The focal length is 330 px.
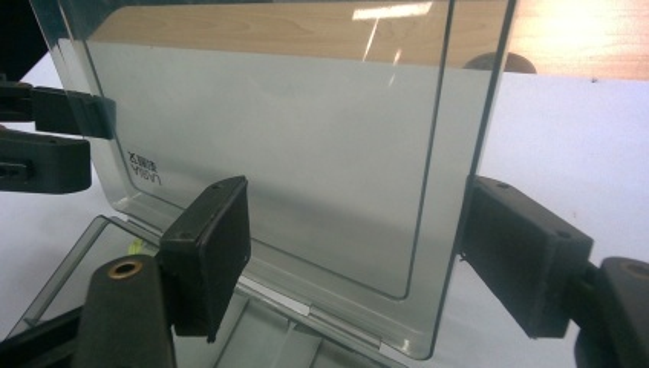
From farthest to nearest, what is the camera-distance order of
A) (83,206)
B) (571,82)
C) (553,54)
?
(83,206) > (553,54) > (571,82)

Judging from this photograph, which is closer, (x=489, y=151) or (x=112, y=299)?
(x=112, y=299)

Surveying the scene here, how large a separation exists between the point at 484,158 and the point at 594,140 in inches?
2.14

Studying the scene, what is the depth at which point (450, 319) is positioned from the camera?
0.154m

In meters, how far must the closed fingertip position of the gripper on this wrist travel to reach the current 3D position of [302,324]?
0.061

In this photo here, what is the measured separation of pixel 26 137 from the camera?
0.128 m

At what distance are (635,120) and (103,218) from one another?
302mm

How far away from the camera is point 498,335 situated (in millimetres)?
146

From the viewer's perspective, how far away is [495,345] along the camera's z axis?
0.472 feet

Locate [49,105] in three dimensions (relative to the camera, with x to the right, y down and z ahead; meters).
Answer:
(-0.147, -0.042, 0.176)

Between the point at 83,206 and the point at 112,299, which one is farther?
the point at 83,206

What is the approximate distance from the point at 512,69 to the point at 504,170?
98 mm

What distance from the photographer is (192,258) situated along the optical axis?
0.063m

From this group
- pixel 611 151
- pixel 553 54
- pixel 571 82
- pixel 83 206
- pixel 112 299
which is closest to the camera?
pixel 112 299

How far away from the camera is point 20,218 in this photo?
0.289 meters

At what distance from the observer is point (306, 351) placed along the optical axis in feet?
0.506

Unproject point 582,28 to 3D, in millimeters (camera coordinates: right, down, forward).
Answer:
(183, -110, 234)

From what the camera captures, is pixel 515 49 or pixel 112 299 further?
pixel 515 49

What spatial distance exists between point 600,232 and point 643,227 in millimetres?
16

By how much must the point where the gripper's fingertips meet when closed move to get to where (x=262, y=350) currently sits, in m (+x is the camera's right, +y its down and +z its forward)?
(-0.041, 0.080, 0.060)

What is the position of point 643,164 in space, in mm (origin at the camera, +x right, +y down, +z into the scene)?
(156, -9, 161)

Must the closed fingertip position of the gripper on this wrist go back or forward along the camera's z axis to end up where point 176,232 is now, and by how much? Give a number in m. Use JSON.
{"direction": "back", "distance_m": 0.048}

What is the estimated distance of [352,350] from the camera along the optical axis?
15.8 centimetres

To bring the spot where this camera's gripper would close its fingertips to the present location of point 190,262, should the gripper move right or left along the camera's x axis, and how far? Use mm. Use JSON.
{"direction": "left", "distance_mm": 34}

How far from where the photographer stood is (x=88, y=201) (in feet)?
0.896

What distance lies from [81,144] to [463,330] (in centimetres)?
18.3
